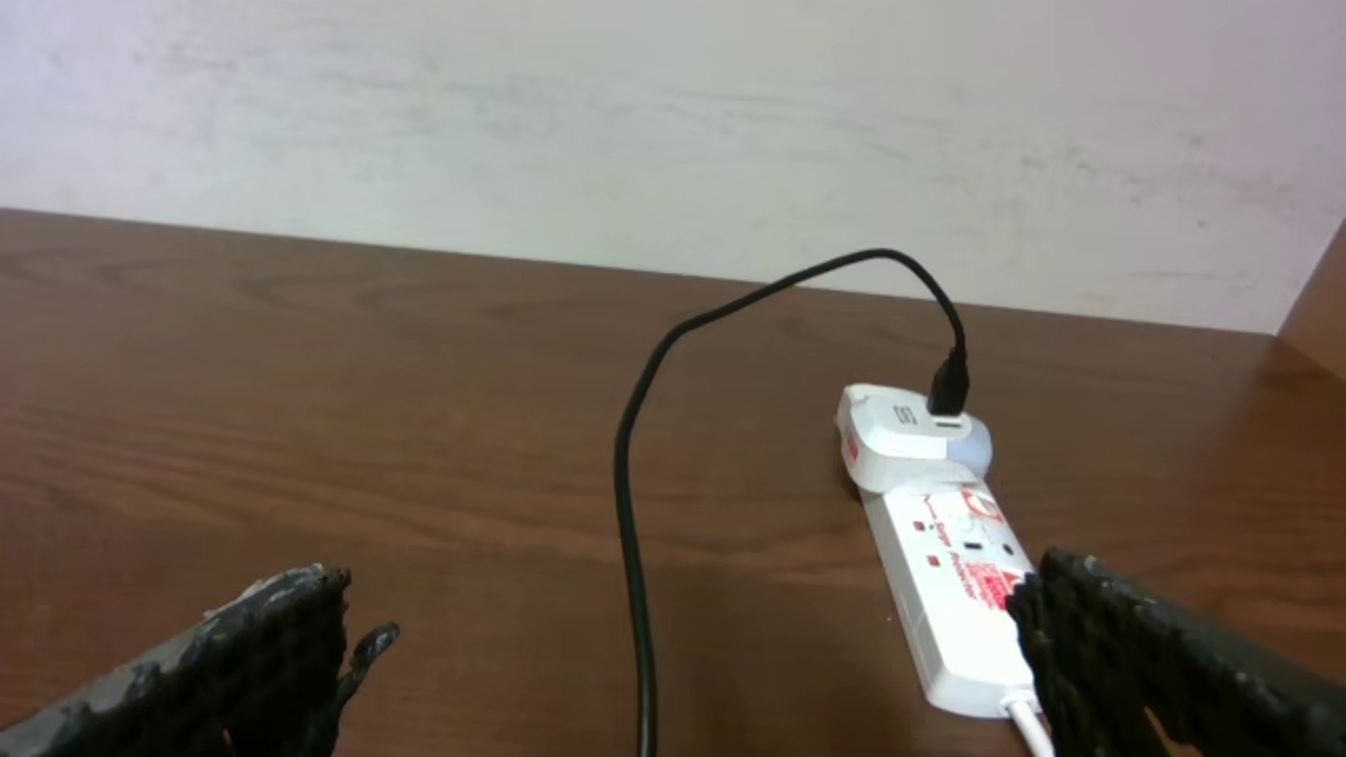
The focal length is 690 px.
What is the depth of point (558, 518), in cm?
34.3
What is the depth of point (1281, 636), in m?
0.317
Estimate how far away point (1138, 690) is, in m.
0.066
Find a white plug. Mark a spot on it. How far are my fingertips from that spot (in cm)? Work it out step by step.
Where the fingertips would meet: pixel (665, 625), depth ≈ 9.5 cm
White plug: pixel (913, 453), depth ≈ 33.8 cm
Forward = object depth - fingertip depth = 33.8 - 9.5 = 24.3 cm
Right of the fingertips ≈ 12.3 cm
Down from the fingertips ≈ 0.4 cm
Straight-line distance = √(forward² + right² + down²) = √(24.3² + 12.3² + 0.4²) = 27.2 cm
